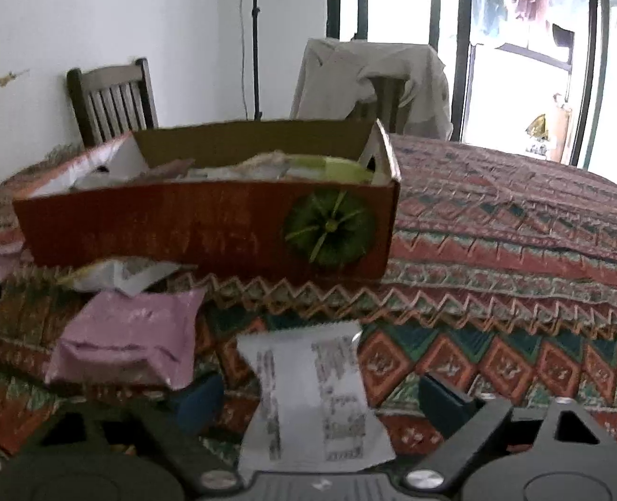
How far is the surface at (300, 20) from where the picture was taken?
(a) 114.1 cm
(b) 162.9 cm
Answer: b
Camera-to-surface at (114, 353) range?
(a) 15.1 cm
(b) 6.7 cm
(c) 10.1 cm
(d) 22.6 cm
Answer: a
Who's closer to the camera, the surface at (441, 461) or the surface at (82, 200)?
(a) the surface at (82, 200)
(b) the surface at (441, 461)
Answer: b
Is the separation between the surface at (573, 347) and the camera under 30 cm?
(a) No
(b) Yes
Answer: b
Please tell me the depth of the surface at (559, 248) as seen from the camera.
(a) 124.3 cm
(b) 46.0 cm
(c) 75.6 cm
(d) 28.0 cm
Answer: d
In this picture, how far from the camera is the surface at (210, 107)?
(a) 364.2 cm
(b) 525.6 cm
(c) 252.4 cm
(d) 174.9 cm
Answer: d
